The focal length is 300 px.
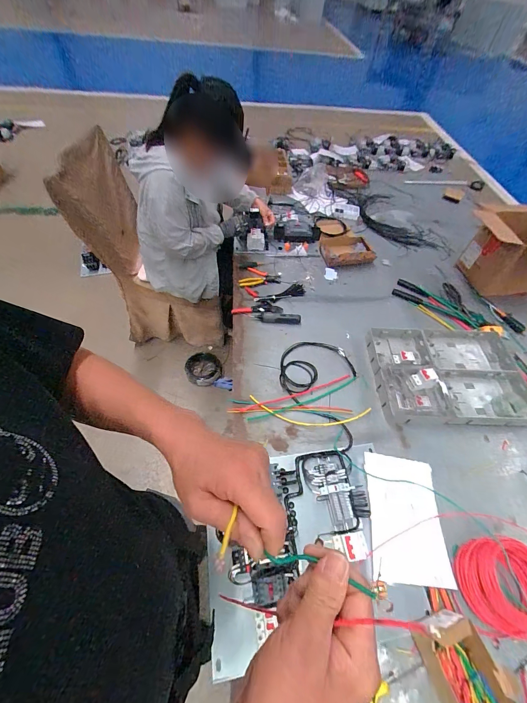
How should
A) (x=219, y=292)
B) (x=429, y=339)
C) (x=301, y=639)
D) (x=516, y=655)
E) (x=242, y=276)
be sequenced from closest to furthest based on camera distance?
(x=301, y=639), (x=516, y=655), (x=429, y=339), (x=242, y=276), (x=219, y=292)

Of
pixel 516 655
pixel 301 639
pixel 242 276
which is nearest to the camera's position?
pixel 301 639

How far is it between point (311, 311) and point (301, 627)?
104.8cm

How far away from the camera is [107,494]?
0.369 metres

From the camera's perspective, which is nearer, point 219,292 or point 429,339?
point 429,339

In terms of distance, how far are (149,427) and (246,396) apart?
0.663m

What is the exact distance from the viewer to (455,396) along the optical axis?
994 mm

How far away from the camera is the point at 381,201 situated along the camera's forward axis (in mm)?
1628

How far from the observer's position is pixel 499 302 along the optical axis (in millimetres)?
1446

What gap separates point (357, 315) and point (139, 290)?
104.1 cm

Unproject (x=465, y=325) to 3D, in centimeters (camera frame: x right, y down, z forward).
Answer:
(80.2, -10.5, 118.2)

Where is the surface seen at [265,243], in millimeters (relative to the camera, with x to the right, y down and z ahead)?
(10, -487, 1343)

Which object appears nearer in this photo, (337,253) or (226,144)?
(226,144)

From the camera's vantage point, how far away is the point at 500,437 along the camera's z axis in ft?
3.082

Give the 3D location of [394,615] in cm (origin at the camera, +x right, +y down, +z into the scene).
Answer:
(29.2, 58.9, 66.3)

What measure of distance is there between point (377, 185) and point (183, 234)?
1.182 meters

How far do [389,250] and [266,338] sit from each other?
30.48 inches

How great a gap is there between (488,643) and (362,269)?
4.000 feet

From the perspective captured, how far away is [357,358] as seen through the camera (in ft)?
3.458

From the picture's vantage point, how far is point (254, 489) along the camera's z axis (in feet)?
0.799

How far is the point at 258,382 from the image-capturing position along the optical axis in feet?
3.275

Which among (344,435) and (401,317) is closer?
(344,435)

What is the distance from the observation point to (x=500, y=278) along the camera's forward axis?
4.101 feet
